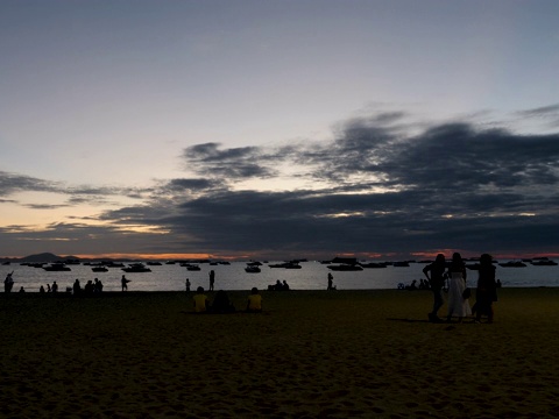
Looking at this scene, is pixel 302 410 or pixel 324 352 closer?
pixel 302 410

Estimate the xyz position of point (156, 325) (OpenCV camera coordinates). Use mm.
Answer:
(-4497, 4249, 20500)

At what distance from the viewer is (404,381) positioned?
1030 cm

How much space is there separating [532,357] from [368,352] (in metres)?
3.63

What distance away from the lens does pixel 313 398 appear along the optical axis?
355 inches

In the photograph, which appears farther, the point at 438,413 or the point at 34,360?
the point at 34,360

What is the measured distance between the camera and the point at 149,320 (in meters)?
22.3

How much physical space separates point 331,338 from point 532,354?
217 inches

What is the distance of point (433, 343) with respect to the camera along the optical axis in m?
15.1

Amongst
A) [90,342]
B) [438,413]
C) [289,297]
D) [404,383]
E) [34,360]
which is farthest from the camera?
[289,297]

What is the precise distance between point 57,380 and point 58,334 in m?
7.82

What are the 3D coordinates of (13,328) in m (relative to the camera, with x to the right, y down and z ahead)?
(-9.39, 4.22, 19.60)

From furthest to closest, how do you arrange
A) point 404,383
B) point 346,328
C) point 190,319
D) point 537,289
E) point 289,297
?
1. point 537,289
2. point 289,297
3. point 190,319
4. point 346,328
5. point 404,383

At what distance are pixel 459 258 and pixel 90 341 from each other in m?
12.5

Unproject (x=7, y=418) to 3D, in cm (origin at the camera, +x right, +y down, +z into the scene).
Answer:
(-379, 291, 773)

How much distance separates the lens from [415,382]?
1019 cm

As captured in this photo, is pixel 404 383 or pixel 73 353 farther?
pixel 73 353

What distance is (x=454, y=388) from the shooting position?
9.70 m

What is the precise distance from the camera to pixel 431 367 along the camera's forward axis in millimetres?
11694

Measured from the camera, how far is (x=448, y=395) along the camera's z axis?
919 cm

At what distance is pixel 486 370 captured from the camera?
11.3 meters

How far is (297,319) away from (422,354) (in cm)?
982

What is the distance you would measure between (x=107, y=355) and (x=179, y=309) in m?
14.7
